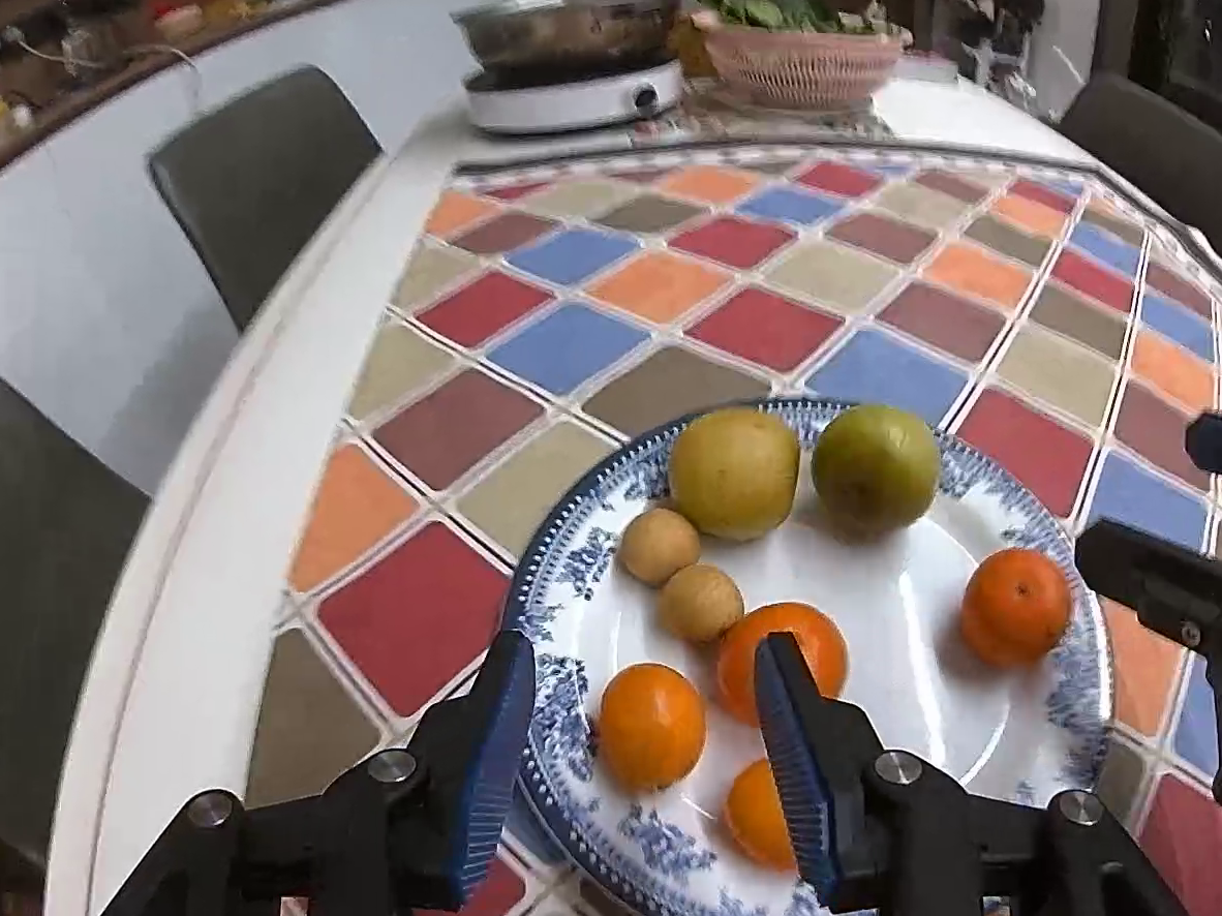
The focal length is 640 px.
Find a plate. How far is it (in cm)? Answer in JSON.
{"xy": [1021, 734], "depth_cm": 17.5}
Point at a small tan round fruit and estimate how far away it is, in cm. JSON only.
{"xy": [700, 604], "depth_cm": 20.3}
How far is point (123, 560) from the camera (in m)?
0.50
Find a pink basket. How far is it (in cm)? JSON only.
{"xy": [768, 67], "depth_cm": 53.9}
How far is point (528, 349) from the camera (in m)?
0.34
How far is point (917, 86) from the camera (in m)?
0.75
